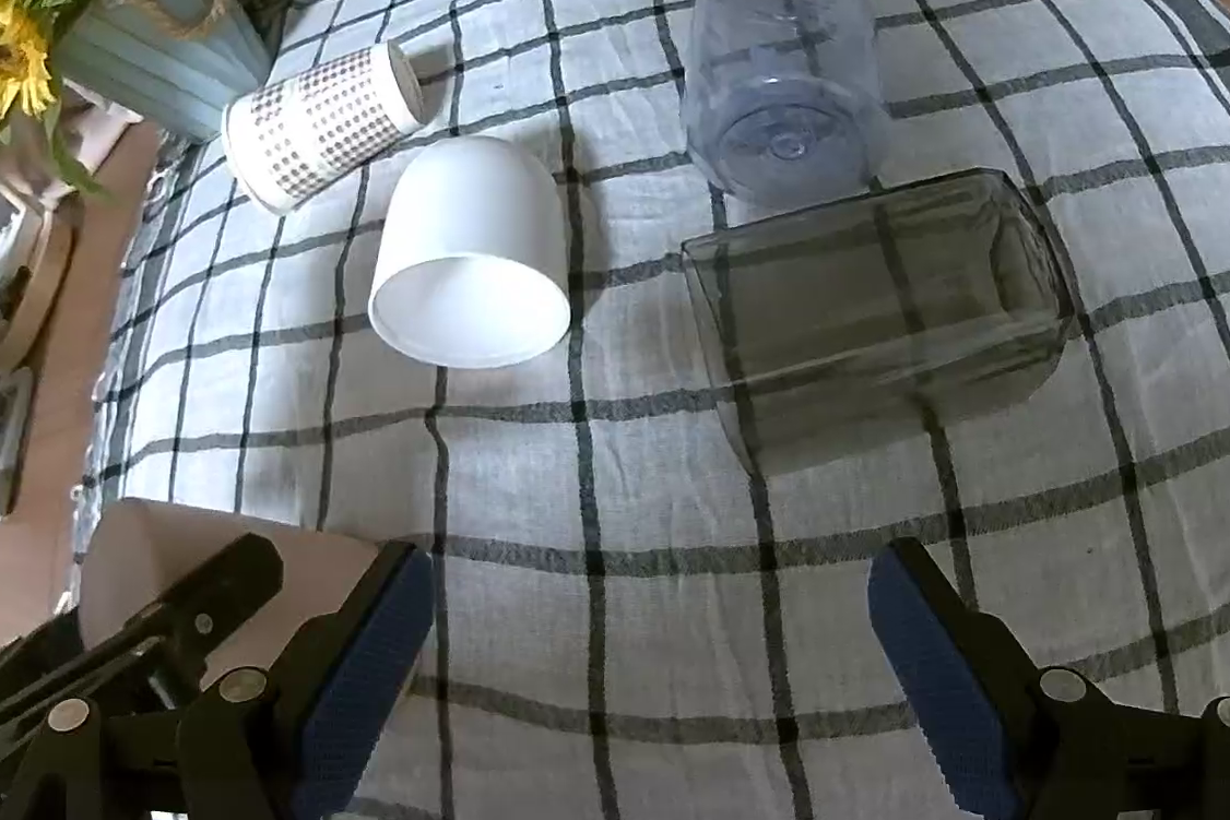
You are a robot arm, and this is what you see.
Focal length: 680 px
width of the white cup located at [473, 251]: 6.0 cm.
